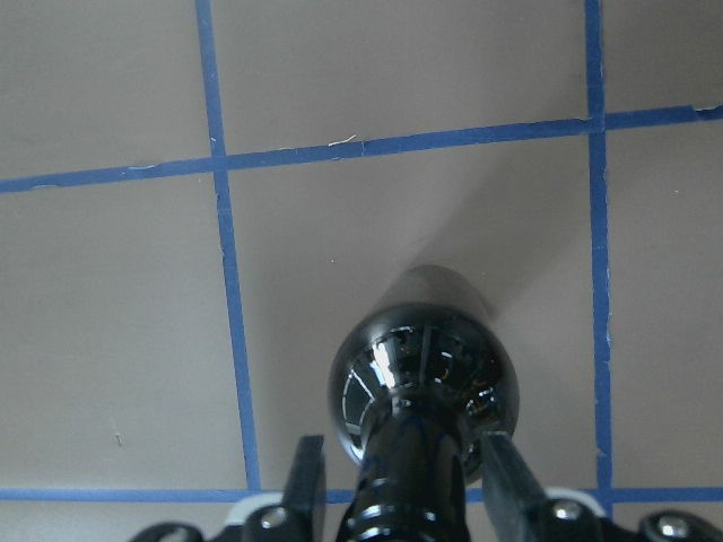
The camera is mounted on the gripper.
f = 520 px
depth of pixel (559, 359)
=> 33.5 centimetres
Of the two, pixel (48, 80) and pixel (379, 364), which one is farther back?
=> pixel (48, 80)
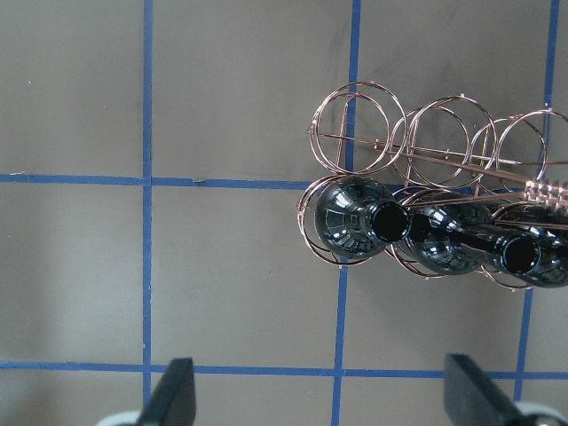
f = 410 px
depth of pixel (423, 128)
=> 49.4 centimetres
